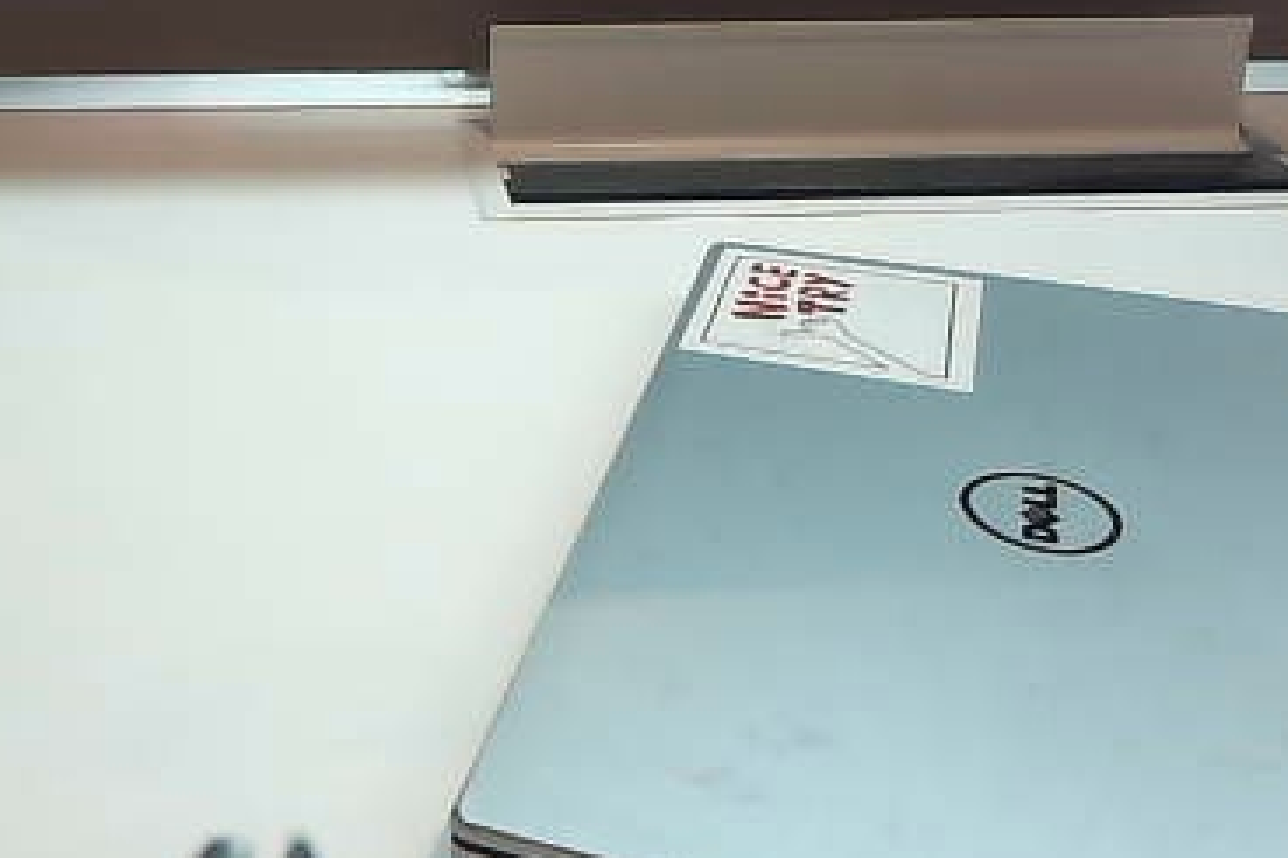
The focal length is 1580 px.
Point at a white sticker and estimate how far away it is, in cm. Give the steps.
Location: (778, 306)
Endpoints: (704, 296), (978, 335)
Size in pixels = √((978 - 704)² + (335 - 296)²) = 277 px
Physical size ≈ 9.2 cm
Depth = focal length · physical size / size in pixels = 1580 · 9.2 / 277 = 52.5 cm
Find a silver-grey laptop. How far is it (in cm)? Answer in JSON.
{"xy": [1020, 649], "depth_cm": 37.5}
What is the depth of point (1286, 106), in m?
0.85
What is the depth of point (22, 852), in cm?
33.7
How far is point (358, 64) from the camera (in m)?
0.82
